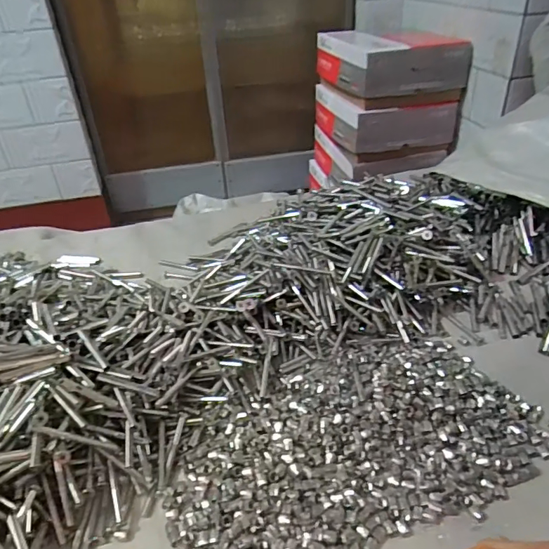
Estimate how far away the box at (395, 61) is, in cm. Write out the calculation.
Opposite edges: (317, 64), (471, 68)
True span ≈ 44.6 cm
Span in pixels = √((471 - 317)² + (68 - 64)²) = 154 px
Focal length ≈ 470 px
Distance = focal length · true span / span in pixels = 470 · 44.6 / 154 = 136.1 cm
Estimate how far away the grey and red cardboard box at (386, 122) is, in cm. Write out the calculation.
Opposite edges: (315, 116), (455, 135)
True span ≈ 43.2 cm
Span in pixels = √((455 - 315)² + (135 - 116)²) = 141 px
Distance = focal length · true span / span in pixels = 470 · 43.2 / 141 = 144.0 cm
